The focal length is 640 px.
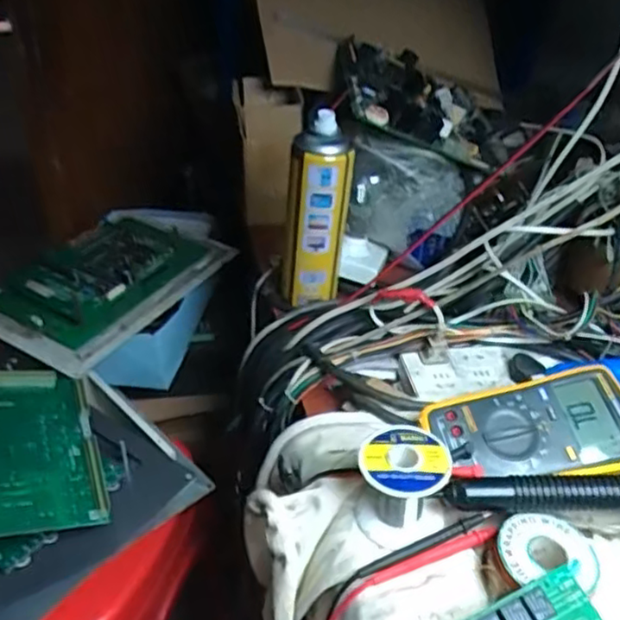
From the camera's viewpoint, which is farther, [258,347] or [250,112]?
[250,112]

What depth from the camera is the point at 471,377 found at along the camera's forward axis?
613mm

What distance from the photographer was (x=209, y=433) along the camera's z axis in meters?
0.906

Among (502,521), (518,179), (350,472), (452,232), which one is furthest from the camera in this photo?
(518,179)

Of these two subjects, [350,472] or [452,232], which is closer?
[350,472]

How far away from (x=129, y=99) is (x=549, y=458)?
116.4 cm

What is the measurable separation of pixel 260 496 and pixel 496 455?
0.610ft

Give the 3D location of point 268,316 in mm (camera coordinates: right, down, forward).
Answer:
(-47, 7, 729)

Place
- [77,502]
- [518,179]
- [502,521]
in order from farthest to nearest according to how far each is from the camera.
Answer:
[518,179] → [77,502] → [502,521]

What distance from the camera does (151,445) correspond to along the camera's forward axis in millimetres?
706

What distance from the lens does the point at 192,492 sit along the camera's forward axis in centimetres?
71.7

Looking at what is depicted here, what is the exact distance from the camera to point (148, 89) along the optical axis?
128.9 cm

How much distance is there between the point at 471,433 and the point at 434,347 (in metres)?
0.127

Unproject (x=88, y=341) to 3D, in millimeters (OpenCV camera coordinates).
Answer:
(-266, 38, 769)

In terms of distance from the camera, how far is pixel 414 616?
0.427m

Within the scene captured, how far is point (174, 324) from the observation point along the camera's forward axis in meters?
0.835

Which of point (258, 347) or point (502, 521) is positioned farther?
point (258, 347)

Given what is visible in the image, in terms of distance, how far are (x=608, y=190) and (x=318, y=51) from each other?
430mm

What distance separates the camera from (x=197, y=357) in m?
0.899

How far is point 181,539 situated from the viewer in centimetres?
73.3

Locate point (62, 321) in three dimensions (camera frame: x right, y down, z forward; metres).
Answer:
(-0.305, 0.014, 0.791)

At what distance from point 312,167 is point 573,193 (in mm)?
282

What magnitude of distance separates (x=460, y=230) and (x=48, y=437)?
1.700 feet
